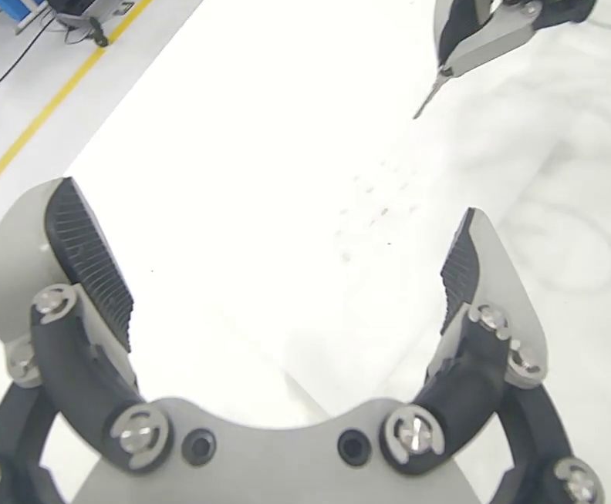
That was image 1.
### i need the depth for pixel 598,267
26.9 centimeters.

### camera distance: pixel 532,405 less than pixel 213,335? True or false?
True.

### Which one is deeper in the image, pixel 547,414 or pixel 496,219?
Pixel 496,219.

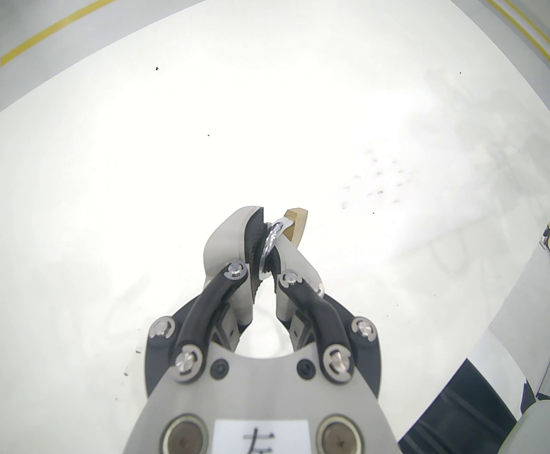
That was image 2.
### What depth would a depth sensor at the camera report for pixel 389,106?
27.5 centimeters.

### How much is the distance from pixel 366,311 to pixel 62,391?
32.5 centimeters.

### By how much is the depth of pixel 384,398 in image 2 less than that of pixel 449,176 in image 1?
10.3 centimeters.

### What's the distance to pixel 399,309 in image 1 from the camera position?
28.5 centimeters.

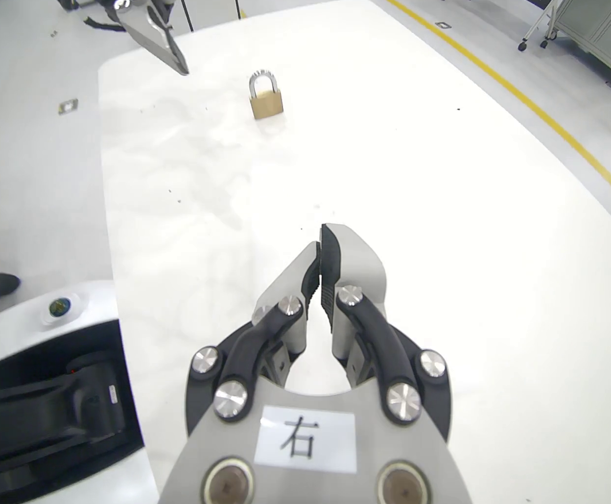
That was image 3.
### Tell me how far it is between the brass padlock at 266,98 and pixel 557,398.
47.0 centimeters.

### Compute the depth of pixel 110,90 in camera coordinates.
39.8 centimeters.

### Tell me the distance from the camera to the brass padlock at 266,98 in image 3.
31.2 centimeters.

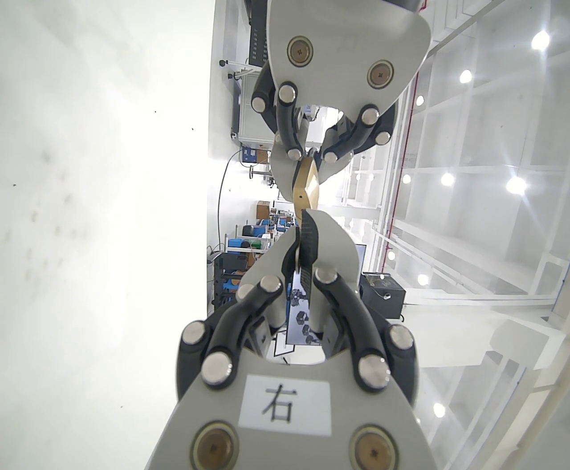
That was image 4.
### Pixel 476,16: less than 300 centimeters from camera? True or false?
False.

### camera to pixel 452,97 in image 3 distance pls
33.0 centimeters.

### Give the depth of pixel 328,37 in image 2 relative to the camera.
28.6 centimeters.

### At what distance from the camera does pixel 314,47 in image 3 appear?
39.6 centimeters.

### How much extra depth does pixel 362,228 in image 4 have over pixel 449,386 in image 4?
323.2 centimeters.

